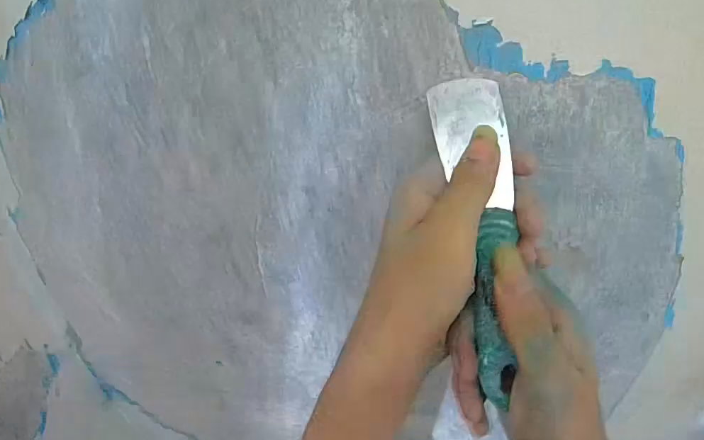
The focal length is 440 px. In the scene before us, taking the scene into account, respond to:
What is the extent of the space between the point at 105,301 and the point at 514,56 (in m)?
0.436

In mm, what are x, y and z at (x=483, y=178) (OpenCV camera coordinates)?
(65, -21, 210)

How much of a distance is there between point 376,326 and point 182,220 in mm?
195

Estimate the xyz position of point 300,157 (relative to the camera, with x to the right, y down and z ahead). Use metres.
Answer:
(-0.033, -0.040, 0.277)

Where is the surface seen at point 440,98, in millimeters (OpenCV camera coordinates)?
(47, -67, 231)

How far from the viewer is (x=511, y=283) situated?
0.195 metres

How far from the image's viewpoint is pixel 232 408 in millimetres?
491

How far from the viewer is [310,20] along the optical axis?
0.226m

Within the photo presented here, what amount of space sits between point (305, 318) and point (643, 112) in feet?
0.984

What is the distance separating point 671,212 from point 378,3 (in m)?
0.238

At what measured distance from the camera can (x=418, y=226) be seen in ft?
0.658

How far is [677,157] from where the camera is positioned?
22.2cm

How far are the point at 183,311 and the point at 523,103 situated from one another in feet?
1.120

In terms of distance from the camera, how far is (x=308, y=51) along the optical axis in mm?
236

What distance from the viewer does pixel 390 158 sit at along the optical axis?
26.6 centimetres

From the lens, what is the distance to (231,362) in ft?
1.392

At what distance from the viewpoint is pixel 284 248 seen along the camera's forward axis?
0.324 metres

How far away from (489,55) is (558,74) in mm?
41
